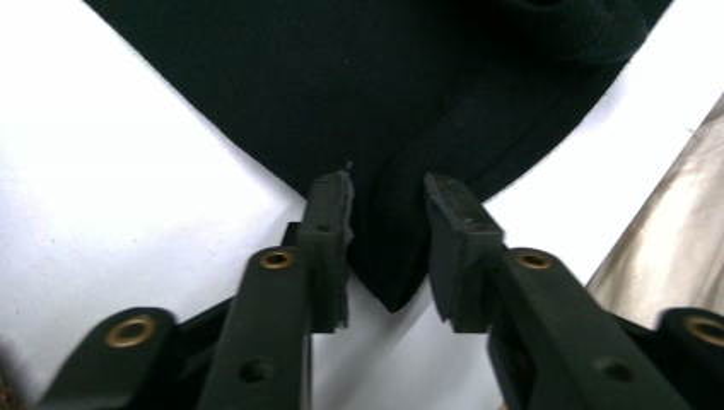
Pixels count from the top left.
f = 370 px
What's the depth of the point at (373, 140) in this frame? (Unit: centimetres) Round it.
About 11 centimetres.

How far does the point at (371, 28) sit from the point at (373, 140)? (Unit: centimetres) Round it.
Approximately 4 centimetres.

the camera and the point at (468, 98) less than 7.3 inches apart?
Yes

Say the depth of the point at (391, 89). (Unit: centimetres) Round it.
Estimated at 12 centimetres.

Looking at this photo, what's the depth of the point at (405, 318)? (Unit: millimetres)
The depth is 104 millimetres.

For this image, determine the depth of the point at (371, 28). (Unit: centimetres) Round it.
That's 12 centimetres.

